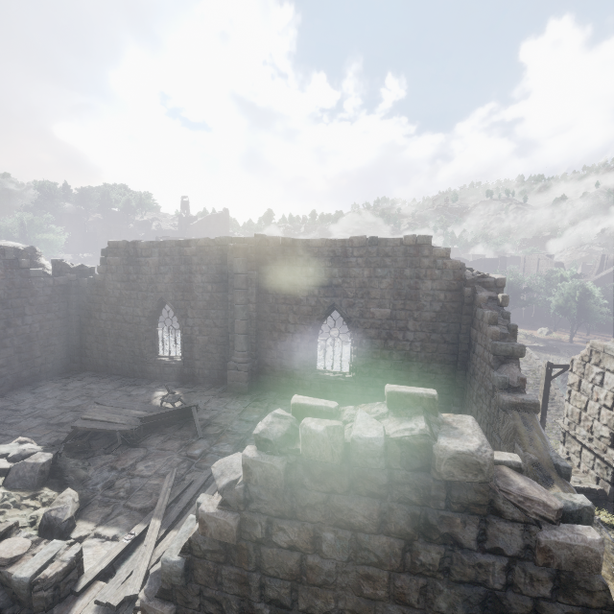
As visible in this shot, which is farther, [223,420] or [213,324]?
[213,324]

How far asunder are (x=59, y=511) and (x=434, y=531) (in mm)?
7672

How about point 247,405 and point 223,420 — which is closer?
point 223,420

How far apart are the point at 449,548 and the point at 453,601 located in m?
0.62

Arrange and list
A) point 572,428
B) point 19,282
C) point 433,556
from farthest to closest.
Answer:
point 19,282, point 572,428, point 433,556

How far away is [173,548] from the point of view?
4.16 metres

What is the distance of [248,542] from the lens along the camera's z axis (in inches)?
149

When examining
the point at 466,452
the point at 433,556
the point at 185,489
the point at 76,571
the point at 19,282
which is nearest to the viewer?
the point at 466,452

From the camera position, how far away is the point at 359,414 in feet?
11.9

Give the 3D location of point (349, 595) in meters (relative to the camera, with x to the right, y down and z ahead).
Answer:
(0.50, 3.36, 3.57)

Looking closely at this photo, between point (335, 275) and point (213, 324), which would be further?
point (213, 324)

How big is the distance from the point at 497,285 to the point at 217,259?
1141cm

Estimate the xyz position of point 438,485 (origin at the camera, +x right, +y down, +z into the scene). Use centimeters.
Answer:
(137, 186, 319)

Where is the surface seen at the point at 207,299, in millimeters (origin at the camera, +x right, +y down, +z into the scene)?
(-4614, -334, 14266)

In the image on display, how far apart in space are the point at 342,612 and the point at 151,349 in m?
14.5

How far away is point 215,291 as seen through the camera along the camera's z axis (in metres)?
14.1

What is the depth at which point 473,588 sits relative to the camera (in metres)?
3.24

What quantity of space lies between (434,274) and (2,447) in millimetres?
14766

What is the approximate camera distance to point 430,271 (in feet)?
39.1

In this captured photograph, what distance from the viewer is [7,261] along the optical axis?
1323 centimetres

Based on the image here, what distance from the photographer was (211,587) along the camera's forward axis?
4.00 m

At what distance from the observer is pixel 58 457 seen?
8867mm

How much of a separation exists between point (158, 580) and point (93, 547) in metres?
3.08
